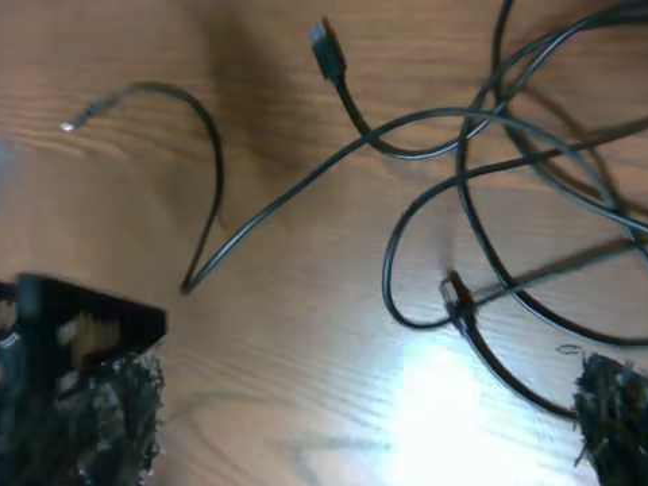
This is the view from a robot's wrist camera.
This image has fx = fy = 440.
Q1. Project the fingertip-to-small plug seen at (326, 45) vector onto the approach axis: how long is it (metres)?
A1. 0.260 meters

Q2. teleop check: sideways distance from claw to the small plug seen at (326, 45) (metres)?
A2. 0.023 meters left

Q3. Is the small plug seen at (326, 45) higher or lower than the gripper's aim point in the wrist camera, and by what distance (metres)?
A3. 0.069 meters up

